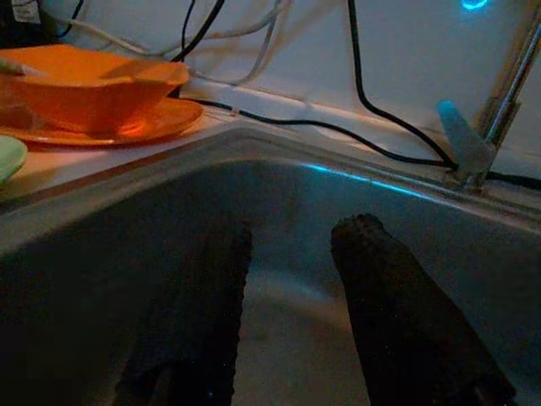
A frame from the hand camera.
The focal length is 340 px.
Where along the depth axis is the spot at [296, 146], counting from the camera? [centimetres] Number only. 39.2
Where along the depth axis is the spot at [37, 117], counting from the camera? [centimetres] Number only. 31.4
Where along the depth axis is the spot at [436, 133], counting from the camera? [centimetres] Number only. 38.6
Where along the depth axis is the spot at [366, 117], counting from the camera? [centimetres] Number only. 41.6
